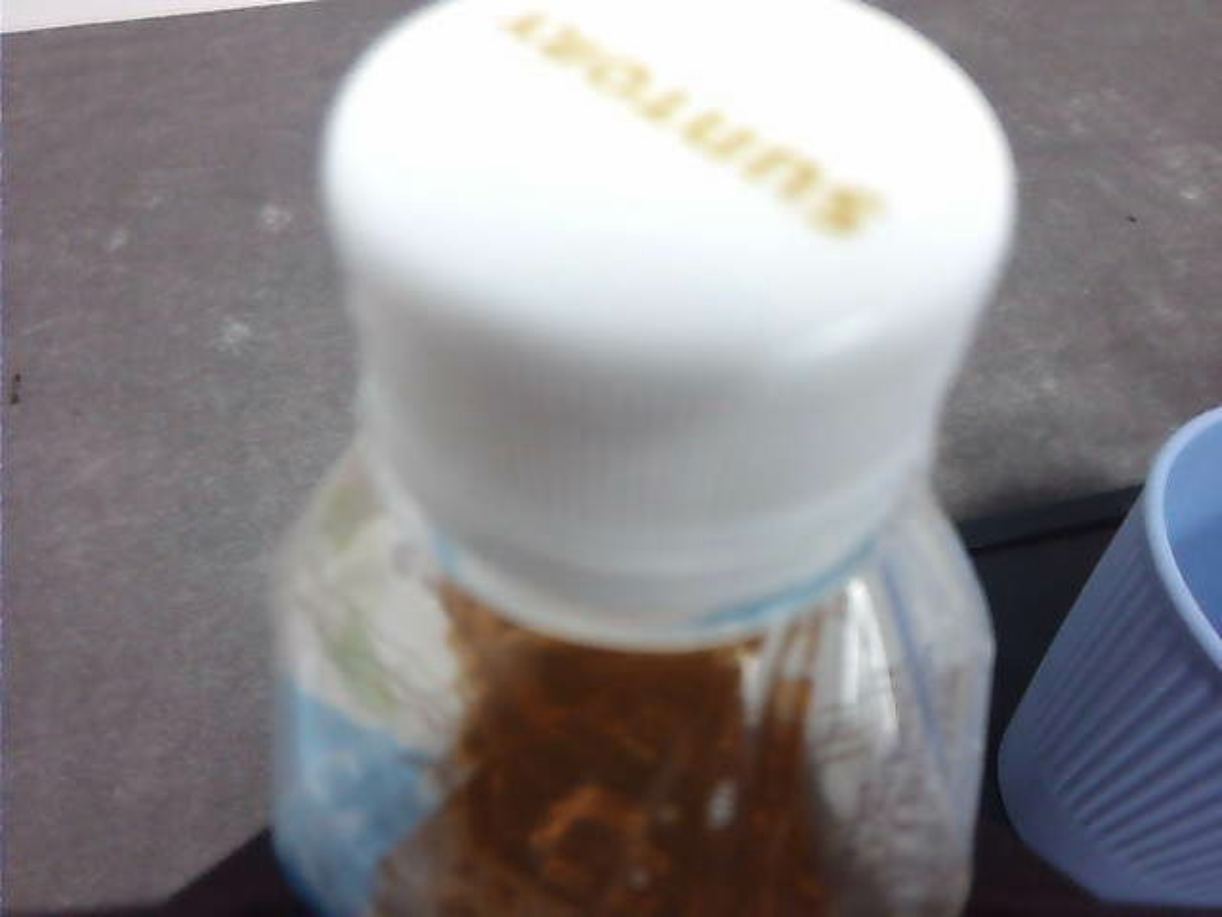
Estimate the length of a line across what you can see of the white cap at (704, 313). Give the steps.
Actual span ≈ 23.8 cm
Opposite edges: (356, 313), (976, 313)
Span in pixels = 976 - 356 = 620 px
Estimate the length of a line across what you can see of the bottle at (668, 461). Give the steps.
Actual span ≈ 19.7 cm
Opposite edges: (351, 447), (929, 474)
Span in pixels = sqrt((929 - 351)^2 + (474 - 447)^2) = 579 px
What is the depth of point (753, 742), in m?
0.101
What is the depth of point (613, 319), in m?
0.249
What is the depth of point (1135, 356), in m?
0.335
